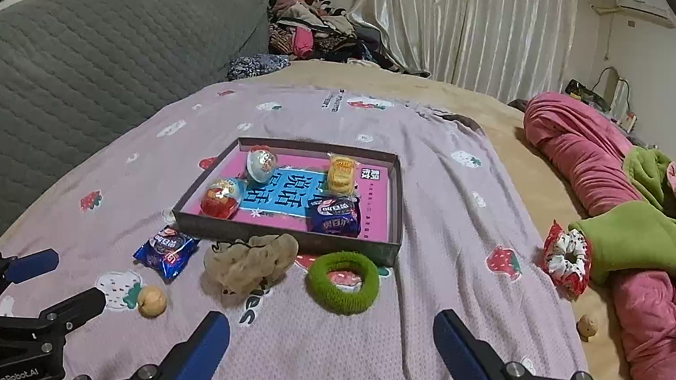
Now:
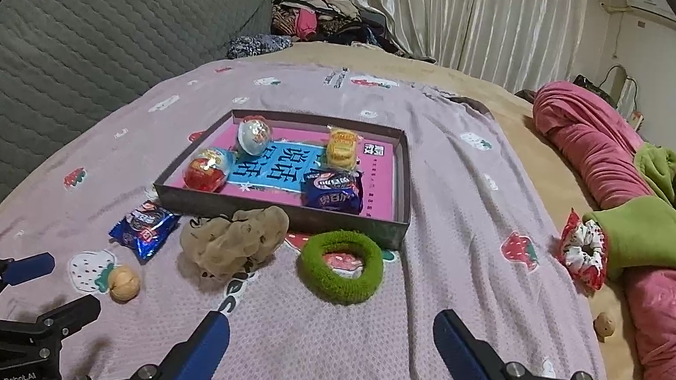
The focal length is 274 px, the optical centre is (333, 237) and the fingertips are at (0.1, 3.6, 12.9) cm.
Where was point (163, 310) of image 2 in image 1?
[190, 323]
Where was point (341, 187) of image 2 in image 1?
[341, 212]
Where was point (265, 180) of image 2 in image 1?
[274, 206]
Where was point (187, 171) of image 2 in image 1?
[203, 199]
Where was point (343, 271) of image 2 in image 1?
[345, 286]
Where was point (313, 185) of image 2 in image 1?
[316, 212]
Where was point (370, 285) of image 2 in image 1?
[368, 298]
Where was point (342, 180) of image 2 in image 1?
[342, 206]
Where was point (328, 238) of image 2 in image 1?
[331, 258]
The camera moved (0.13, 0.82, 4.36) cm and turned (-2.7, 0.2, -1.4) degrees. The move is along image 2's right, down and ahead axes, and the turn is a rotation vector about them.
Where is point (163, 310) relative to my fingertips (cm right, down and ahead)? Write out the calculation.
Same point in image 1: (190, 323)
Lens distortion: too large to triangulate
Estimated depth ~ 20.0 cm
Right of the camera ~ -14.8 cm
Down from the camera ~ 6.3 cm
Offset = (right, down, depth) - fingertips = (-14.8, 6.3, 20.0) - (0.1, 3.6, 12.9) = (-14.9, 2.7, 7.1) cm
Between the fingers? no
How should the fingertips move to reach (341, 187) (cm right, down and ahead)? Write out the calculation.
Same point in image 1: (341, 212)
Lens distortion: too large to triangulate
Estimated depth ~ 29.3 cm
Right of the camera ~ 0.8 cm
Down from the camera ~ -5.5 cm
Offset = (right, down, depth) - fingertips = (0.8, -5.5, 29.3) - (0.1, 3.6, 12.9) = (0.7, -9.1, 16.4) cm
Between the fingers? no
